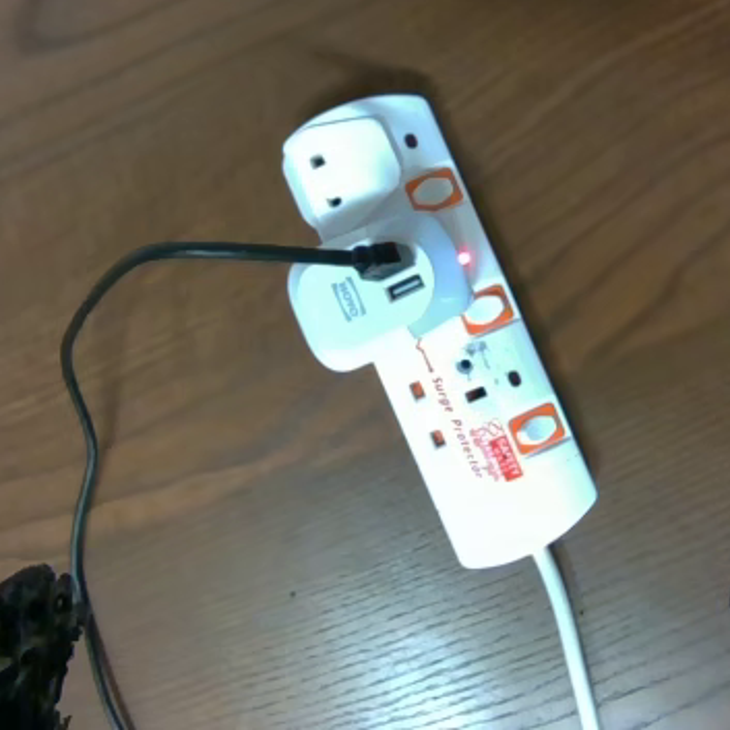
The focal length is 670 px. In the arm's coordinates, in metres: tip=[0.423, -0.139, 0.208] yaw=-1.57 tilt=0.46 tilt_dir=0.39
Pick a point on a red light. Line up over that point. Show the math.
Red light: pixel (464, 257)
Spot straight below the gripper: (465, 432)
Gap right in the image ≈ -0.001 m
Gap up in the image ≈ 0.074 m
Image right, in the arm's axes = (cos(yaw), sin(yaw)) = (cos(-1.57), sin(-1.57)) = (0.001, -1.000)
Image up, in the arm's axes = (-sin(yaw), cos(yaw)) = (1.000, 0.001)
Move = gap right · image right + gap up · image up = -0.001 · (0.001, -1.000) + 0.074 · (1.000, 0.001) = (0.074, 0.001) m
Target = tip + move = (0.423, -0.139) + (0.074, 0.001) = (0.497, -0.138) m
Distance to move = √(0.074² + 0.001²) = 0.074 m
Already lined up (within 0.02 m)? 0.074 ≥ 0.02, so no
